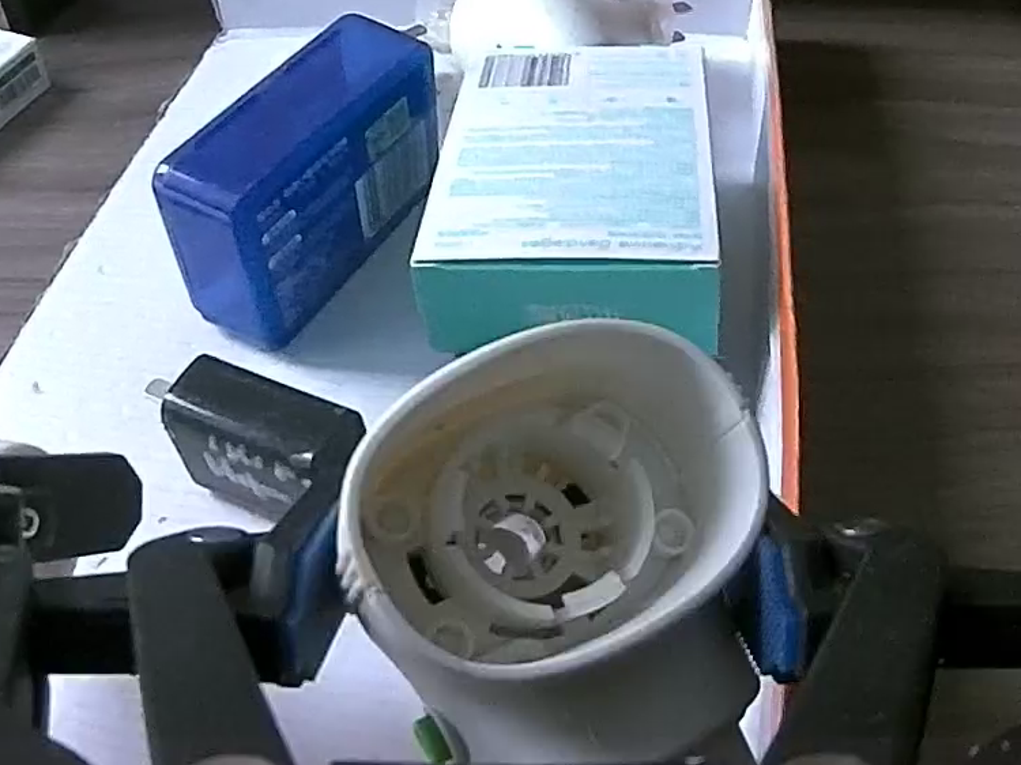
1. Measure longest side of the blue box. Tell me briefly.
It measures roughly 0.097 m.
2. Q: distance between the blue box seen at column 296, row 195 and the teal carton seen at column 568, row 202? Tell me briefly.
About 0.074 m apart.
